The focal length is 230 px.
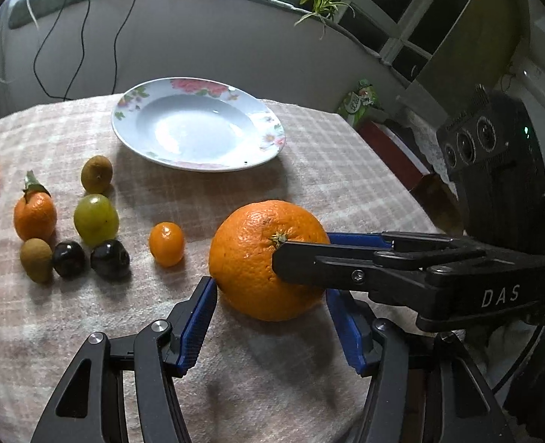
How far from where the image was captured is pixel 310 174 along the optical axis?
10.60 inches

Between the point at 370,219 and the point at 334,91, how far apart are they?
721mm

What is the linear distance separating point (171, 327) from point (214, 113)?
248 millimetres

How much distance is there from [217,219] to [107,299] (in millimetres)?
103

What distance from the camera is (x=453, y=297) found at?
5.0 centimetres

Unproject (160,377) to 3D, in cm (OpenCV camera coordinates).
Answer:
(-3.2, 4.5, 5.0)

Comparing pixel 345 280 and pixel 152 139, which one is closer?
pixel 345 280

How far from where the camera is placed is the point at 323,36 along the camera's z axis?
1.777ft

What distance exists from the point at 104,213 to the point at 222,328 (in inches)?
4.05

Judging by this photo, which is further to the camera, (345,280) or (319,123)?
(319,123)

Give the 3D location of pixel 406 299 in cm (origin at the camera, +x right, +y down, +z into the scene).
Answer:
(4.5, 2.6, 6.5)

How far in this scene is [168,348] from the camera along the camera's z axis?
0.216ft

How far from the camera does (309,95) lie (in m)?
0.741

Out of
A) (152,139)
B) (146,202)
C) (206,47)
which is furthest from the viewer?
(206,47)

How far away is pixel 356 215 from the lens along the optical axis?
0.835 ft

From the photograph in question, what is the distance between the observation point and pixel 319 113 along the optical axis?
16.51 inches

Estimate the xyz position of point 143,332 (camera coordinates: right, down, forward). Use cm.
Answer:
(-4.6, 4.0, 6.7)

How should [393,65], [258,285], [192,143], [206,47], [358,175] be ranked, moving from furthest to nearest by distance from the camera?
1. [393,65]
2. [206,47]
3. [358,175]
4. [192,143]
5. [258,285]

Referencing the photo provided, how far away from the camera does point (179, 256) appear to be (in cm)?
13.5

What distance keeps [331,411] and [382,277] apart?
0.115 meters

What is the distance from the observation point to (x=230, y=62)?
0.519 meters

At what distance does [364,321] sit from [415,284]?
0.027 meters

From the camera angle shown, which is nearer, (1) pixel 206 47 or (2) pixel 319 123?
(2) pixel 319 123
